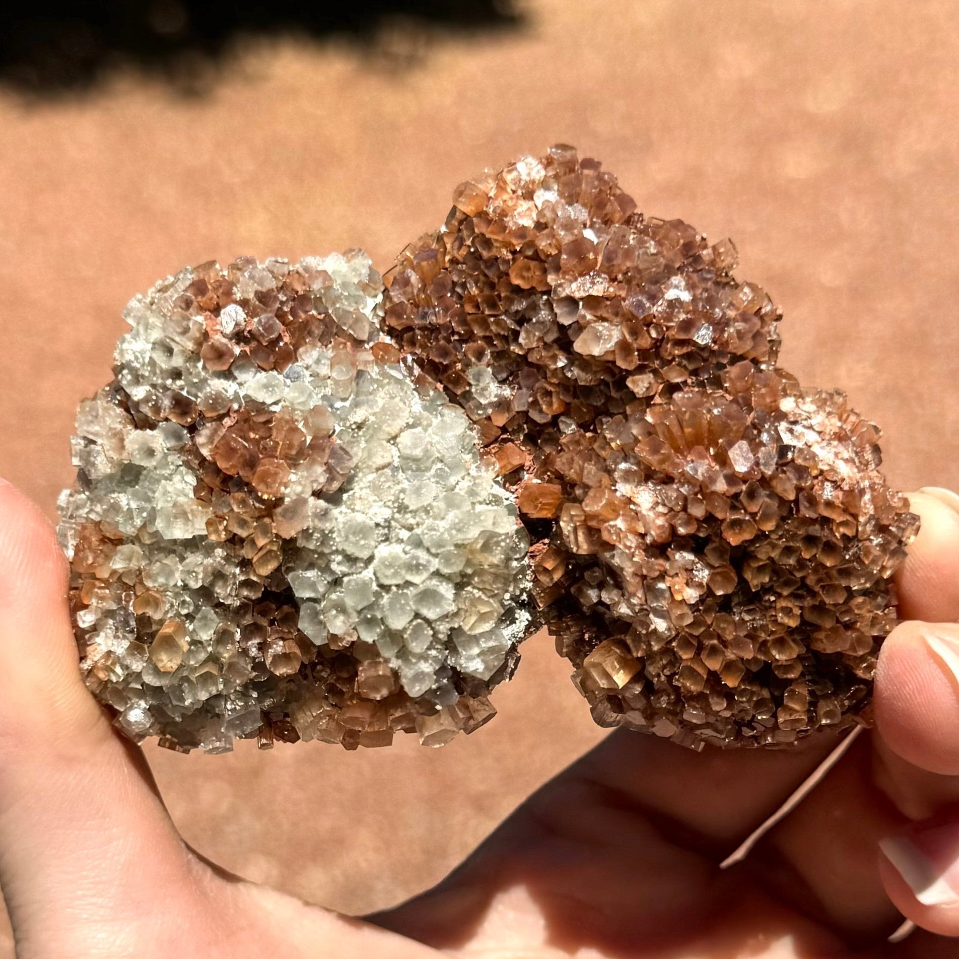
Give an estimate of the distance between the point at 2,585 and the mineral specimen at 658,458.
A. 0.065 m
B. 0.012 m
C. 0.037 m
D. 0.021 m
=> A
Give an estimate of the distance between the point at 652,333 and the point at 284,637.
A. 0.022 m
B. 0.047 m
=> B
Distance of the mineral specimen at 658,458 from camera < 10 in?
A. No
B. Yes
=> B
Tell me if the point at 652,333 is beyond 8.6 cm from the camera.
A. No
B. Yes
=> B
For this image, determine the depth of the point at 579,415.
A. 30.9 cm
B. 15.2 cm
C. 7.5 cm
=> B
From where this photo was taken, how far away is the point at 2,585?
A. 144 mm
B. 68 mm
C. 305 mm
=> A
